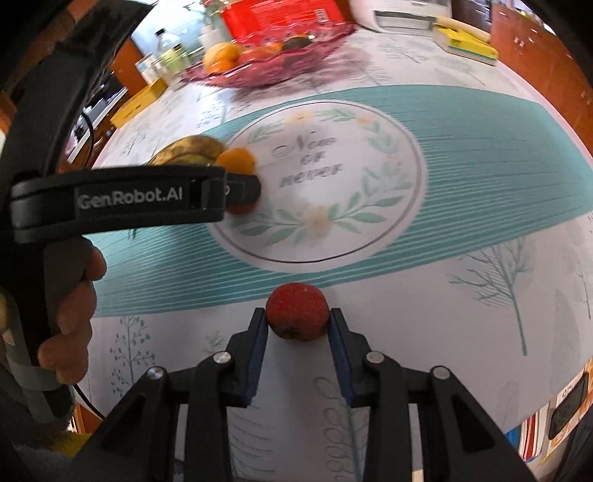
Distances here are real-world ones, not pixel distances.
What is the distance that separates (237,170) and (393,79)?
25.2 cm

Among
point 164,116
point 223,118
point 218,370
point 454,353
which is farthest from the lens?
point 164,116

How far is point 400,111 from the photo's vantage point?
188 mm

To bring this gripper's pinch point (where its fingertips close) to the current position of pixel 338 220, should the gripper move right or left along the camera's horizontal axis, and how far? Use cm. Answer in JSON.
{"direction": "right", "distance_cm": 2.7}

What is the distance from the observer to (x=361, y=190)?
16.1 cm

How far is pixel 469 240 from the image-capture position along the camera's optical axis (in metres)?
0.126

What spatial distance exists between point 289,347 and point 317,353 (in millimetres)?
18

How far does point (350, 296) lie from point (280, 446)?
4.31 inches

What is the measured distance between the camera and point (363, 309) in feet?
0.424

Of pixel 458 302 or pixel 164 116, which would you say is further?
pixel 164 116

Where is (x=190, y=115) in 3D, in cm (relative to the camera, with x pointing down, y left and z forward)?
(-23.3, 17.8, 29.5)

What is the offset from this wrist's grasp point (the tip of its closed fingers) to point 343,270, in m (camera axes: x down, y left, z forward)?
(-0.027, -0.028, 0.012)

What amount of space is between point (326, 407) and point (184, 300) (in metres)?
0.130

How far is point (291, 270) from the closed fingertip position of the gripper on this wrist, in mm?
34

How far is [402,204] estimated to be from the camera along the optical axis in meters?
0.149

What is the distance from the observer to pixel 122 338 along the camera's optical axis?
162mm

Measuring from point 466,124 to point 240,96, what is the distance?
12.10 inches

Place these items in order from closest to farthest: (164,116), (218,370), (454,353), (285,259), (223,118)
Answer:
1. (218,370)
2. (454,353)
3. (285,259)
4. (223,118)
5. (164,116)

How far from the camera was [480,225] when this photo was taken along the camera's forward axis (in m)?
0.127

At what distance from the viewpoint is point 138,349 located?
154 mm

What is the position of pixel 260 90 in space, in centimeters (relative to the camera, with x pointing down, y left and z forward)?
(-24.3, 5.4, 26.7)

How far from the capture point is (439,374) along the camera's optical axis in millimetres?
63

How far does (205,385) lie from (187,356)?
0.332ft

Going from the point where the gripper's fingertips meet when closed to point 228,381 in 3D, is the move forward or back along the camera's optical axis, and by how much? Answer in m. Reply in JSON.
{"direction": "back", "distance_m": 0.060}

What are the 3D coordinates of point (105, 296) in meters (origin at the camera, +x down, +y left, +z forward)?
(0.047, 0.223, 0.190)

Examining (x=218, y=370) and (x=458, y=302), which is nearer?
(x=218, y=370)

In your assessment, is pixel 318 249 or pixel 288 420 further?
pixel 318 249
